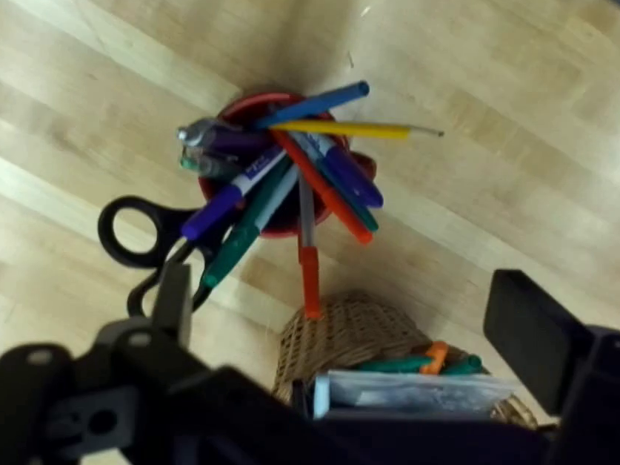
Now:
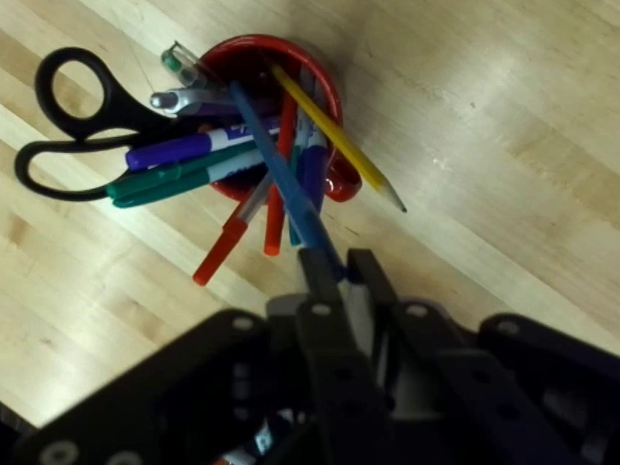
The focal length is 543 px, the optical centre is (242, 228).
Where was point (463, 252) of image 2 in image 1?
[440, 227]
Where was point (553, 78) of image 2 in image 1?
[499, 73]
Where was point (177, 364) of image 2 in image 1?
on the gripper
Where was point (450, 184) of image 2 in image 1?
[426, 170]
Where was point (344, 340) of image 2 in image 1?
on the gripper
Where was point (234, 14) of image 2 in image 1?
[226, 36]
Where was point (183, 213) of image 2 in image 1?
hidden
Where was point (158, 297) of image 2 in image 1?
hidden
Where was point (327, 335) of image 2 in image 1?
on the gripper
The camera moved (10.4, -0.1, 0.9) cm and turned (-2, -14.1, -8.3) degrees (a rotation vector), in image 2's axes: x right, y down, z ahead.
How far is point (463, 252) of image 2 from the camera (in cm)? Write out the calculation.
In image 1: (440, 227)
Lens distortion: small
With the camera's turn undone = (440, 227) rotated by (2, 14.1, 8.3) degrees = (609, 250)
Disparity in x = 609 − 463 = 146 px
Pixels from centre = 609 − 242 = 367 px
Depth = (focal length × move right − pixels from centre × move ahead) / disparity = (543 × 10.4 − 367 × 0.9) / 146 = (5647.2 − 330.3) / 146 = 5316.9 / 146 = 36.4 cm
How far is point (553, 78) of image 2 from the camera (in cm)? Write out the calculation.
In image 1: (499, 73)
Lens distortion: small
With the camera's turn undone = (499, 73) rotated by (2, 14.1, 8.3) degrees = (719, 80)
Disparity in x = 719 − 553 = 166 px
Pixels from centre = 719 − 242 = 477 px
Depth = (focal length × move right − pixels from centre × move ahead) / disparity = (543 × 10.4 − 477 × 0.9) / 166 = (5647.2 − 429.3) / 166 = 5217.9 / 166 = 31.4 cm
